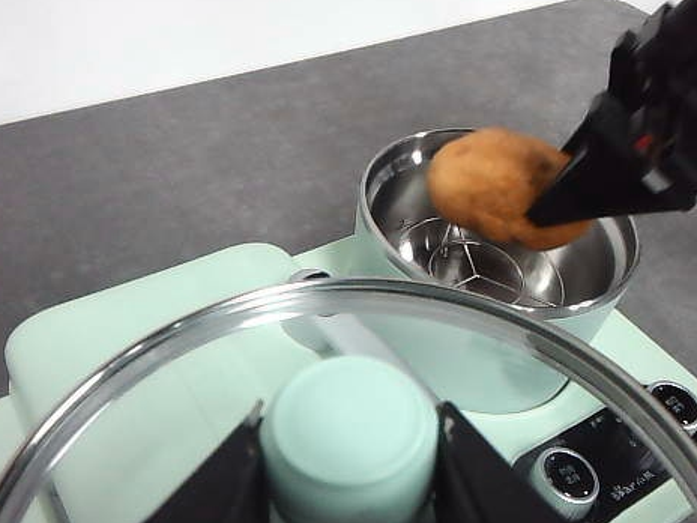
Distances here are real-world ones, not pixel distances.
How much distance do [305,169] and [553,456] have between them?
0.362 meters

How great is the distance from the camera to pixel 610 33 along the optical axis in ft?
2.980

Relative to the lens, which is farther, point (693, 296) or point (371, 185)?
point (693, 296)

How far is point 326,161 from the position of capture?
63.7 centimetres

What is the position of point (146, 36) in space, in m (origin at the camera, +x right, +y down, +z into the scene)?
(-0.191, -0.213, 0.651)

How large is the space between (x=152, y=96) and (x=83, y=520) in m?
0.487

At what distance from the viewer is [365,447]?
105mm

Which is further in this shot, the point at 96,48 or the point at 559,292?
the point at 96,48

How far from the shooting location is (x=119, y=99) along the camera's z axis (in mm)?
676

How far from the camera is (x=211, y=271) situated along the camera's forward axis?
1.322 ft

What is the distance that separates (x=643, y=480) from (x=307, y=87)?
0.514 m

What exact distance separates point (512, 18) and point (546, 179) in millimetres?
614

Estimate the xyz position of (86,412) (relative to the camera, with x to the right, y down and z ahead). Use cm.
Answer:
(-6.4, 3.7, 16.7)

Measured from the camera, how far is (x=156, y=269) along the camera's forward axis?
51.2 cm

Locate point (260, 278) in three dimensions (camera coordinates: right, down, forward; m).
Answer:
(-0.052, 0.010, 0.403)

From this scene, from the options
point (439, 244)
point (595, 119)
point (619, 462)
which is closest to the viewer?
point (595, 119)

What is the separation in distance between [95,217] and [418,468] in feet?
1.631

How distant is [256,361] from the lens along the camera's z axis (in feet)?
1.173

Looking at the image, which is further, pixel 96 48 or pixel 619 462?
pixel 96 48

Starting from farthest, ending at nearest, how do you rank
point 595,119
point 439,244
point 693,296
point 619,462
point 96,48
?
point 96,48 > point 693,296 > point 439,244 > point 619,462 > point 595,119

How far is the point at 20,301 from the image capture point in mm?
479

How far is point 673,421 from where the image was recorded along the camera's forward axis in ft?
0.515

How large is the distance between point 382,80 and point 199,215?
0.299m
